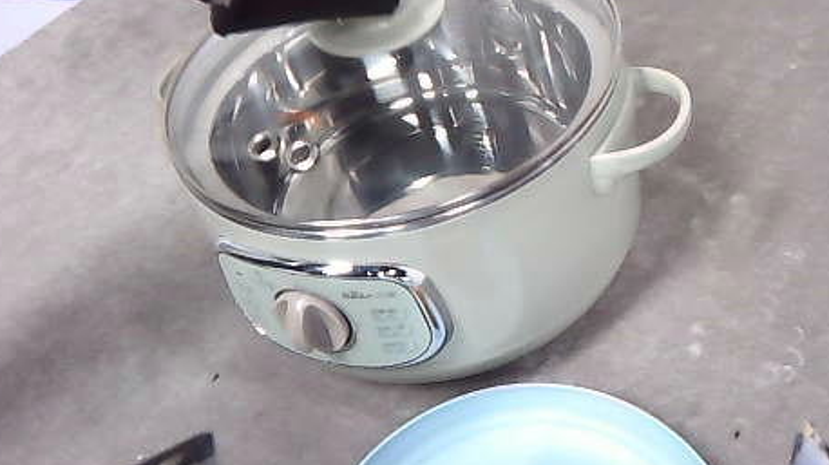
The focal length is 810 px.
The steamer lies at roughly 15.2 inches from the camera.
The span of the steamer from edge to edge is 8.8 inches.
